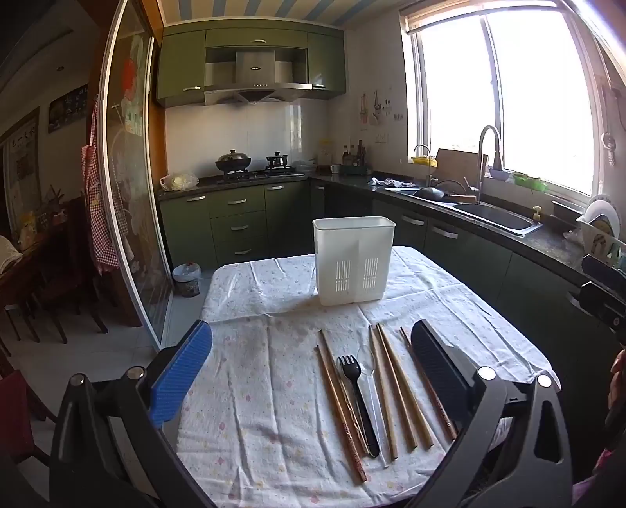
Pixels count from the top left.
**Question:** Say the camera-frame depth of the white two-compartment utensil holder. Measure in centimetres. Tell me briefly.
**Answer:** Looks like 42.5 cm.

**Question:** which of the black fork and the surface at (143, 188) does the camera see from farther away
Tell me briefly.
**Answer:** The surface at (143, 188).

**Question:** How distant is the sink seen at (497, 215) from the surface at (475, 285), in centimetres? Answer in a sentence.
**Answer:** The distance is about 48.5 cm.

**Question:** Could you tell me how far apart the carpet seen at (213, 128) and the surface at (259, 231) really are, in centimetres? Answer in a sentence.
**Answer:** I'd need a view that shows the carpet, and this one doesn't.

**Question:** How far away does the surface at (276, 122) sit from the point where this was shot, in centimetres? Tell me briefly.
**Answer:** Maybe 220.3 cm.

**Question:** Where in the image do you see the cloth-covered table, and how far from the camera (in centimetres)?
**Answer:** (254, 390), 28.2 cm

